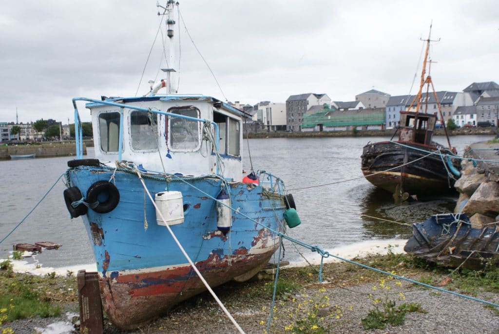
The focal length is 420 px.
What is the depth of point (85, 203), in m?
5.438
